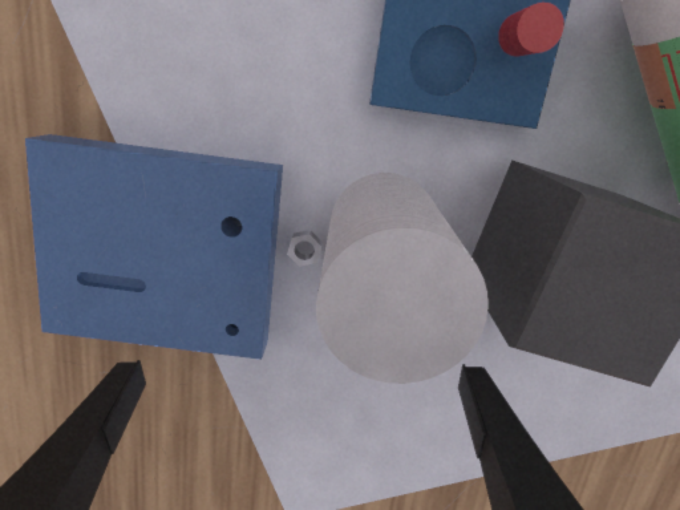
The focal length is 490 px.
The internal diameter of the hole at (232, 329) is 0.6 cm.
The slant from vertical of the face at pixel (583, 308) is 90 deg.
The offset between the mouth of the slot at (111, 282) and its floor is 0.4 cm.
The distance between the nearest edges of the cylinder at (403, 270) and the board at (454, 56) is 2.5 cm.
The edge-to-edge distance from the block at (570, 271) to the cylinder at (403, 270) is 1.7 cm.
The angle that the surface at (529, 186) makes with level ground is 90 deg.
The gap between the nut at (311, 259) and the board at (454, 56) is 5.6 cm.
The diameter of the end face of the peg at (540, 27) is 1.4 cm.
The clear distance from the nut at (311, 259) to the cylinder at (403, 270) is 0.4 cm.
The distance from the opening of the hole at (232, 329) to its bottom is 0.7 cm.
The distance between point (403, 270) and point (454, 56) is 9.4 cm.
